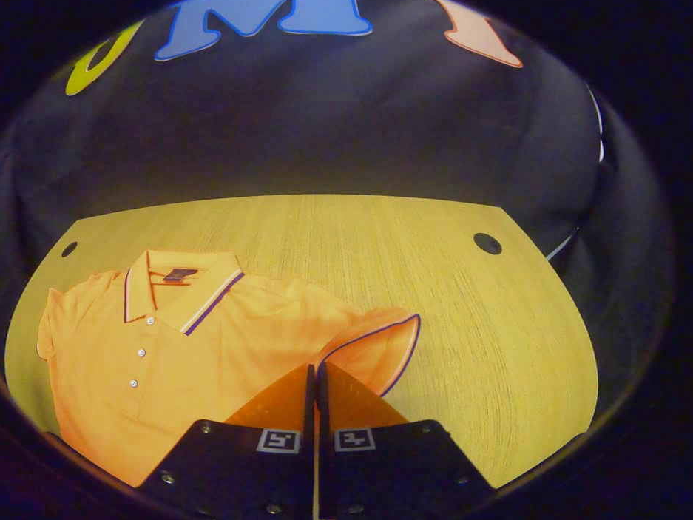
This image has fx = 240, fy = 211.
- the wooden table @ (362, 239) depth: 342 millimeters
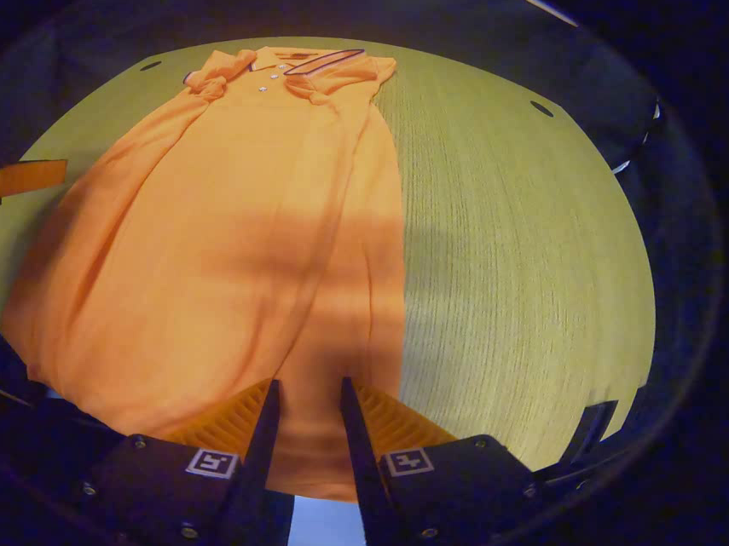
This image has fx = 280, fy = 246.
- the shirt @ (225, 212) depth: 164 millimeters
